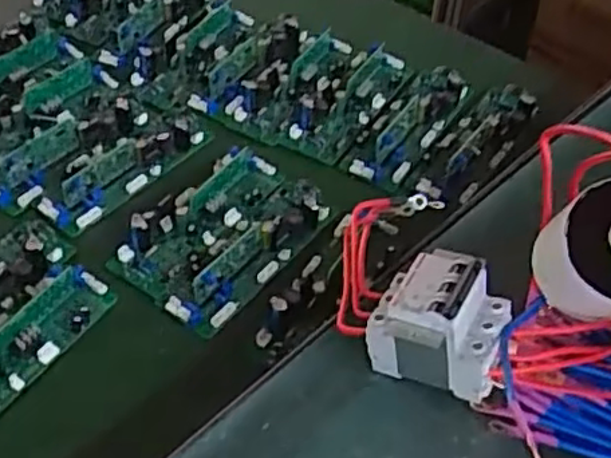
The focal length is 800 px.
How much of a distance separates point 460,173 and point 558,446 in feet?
1.002

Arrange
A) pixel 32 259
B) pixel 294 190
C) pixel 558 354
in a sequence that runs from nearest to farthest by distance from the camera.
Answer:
pixel 558 354 → pixel 32 259 → pixel 294 190

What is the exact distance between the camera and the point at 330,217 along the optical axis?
71.5 centimetres

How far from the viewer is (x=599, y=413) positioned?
0.509 meters

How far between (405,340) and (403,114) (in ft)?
1.082

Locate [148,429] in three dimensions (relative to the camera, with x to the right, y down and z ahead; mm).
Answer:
(-115, 147, 585)

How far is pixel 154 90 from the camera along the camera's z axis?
0.811 meters

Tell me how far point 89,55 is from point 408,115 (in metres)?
0.348

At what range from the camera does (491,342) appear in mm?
498

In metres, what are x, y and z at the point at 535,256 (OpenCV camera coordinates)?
(0.157, 0.019, 0.556)

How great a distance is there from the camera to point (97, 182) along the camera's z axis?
2.353 ft

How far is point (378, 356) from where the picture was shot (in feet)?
1.737

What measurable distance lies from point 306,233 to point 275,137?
0.127 m

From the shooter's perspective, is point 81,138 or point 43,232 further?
point 81,138

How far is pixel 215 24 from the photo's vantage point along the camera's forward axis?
873 mm

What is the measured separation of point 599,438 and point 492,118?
35.3 cm

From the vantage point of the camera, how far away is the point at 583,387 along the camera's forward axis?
1.686 feet

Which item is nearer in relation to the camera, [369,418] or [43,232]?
[369,418]

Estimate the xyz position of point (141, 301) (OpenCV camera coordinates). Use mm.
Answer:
(-134, 60, 652)

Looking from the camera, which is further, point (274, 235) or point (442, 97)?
point (442, 97)

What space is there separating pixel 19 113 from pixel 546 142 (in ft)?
1.635

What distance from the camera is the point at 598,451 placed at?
501 millimetres

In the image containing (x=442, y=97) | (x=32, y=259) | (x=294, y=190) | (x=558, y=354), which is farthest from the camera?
(x=442, y=97)
